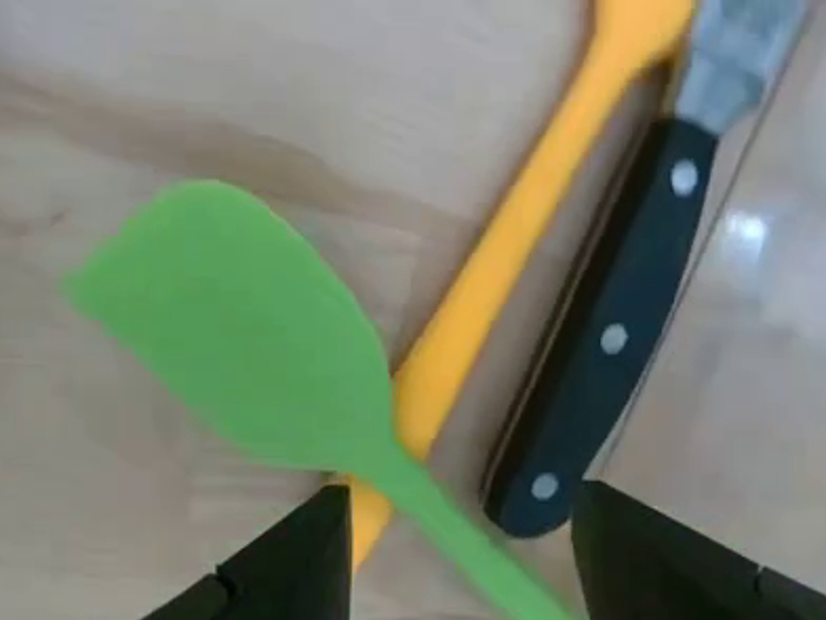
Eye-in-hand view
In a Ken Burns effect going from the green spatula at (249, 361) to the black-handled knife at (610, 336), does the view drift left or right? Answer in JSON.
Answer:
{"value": "right"}
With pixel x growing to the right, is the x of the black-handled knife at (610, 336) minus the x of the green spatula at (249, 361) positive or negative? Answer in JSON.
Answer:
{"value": "positive"}
